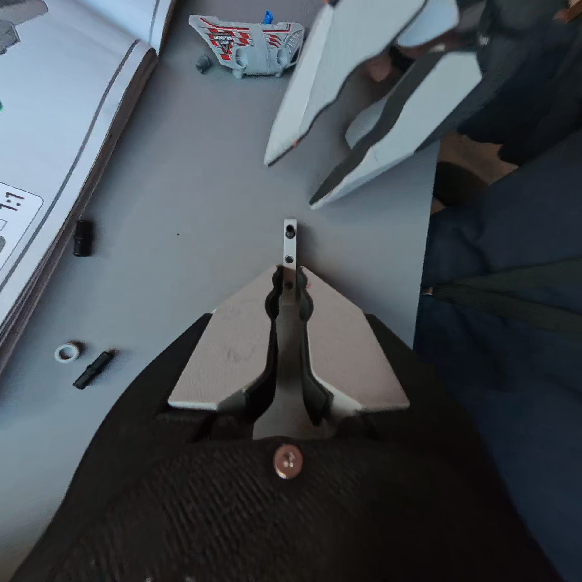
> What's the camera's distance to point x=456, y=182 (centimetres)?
It's roughly 40.6 cm from the lens.
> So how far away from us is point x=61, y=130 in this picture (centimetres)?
The depth is 10.6 cm.
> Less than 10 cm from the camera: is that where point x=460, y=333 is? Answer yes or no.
no
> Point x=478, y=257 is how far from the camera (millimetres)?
The depth is 215 mm.
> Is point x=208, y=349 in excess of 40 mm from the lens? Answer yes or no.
yes
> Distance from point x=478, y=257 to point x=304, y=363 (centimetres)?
Approximately 21.9 cm.
